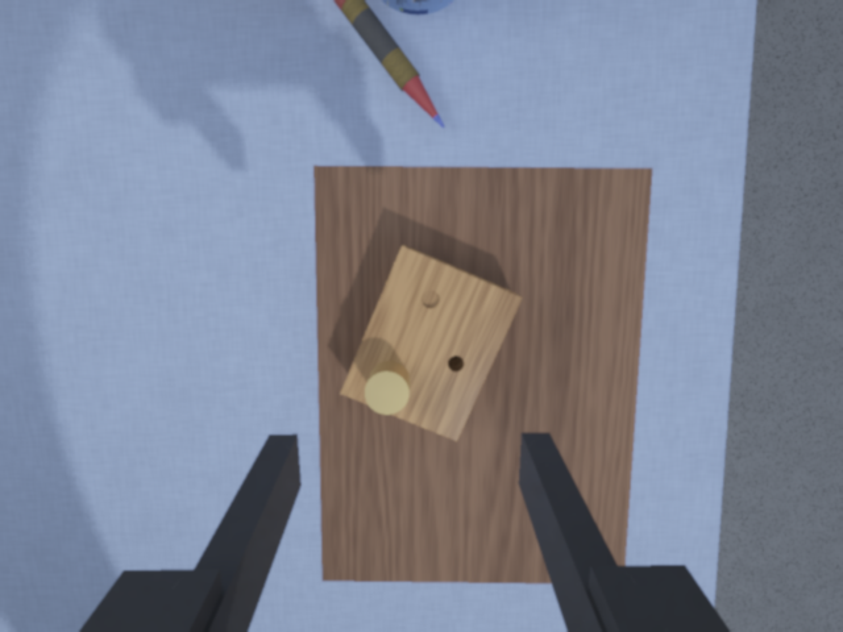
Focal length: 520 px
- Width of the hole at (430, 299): 1 centimetre
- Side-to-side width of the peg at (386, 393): 3 centimetres
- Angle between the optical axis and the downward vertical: 8°
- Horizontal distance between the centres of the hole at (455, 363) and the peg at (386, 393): 4 centimetres
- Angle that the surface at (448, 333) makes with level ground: 0°
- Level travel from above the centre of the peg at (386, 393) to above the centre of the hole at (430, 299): 6 centimetres
